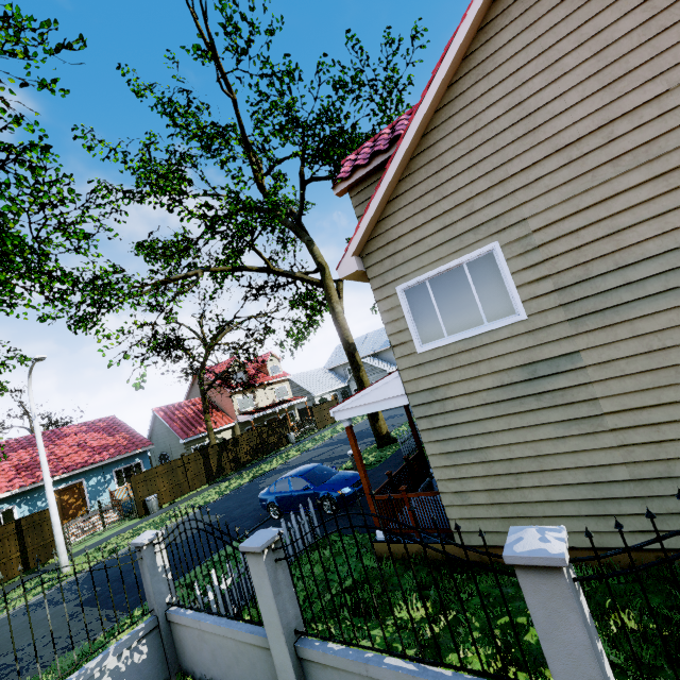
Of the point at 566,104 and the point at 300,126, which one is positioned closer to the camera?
the point at 566,104

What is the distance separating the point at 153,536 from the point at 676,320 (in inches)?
358

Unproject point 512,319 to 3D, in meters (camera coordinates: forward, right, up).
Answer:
(5.72, 2.90, 0.35)

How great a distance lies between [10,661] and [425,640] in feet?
36.0

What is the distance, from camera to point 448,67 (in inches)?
226

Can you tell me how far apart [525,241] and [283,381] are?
34.6 metres

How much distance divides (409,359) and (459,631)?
4306mm

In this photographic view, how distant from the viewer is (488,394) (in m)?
6.03

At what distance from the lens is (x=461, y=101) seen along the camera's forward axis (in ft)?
19.4

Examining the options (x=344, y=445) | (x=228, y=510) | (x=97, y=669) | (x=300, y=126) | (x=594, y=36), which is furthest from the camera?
(x=344, y=445)

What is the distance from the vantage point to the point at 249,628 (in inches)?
193

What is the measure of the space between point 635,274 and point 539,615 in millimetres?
4600

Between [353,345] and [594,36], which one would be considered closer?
[594,36]

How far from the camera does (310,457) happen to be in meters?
22.7

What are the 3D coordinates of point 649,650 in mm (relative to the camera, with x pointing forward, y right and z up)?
(3779, 3443, -3455)

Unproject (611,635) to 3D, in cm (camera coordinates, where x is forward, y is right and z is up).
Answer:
(402, 321, -350)

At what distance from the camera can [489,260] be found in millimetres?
5906

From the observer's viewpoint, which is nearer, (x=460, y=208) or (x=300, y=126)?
(x=460, y=208)

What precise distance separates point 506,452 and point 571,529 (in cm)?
145

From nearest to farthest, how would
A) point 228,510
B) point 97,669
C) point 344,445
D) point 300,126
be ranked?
1. point 97,669
2. point 228,510
3. point 300,126
4. point 344,445

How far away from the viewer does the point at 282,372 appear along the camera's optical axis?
126 ft

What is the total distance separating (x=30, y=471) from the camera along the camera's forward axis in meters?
20.9

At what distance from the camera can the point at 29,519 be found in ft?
54.1
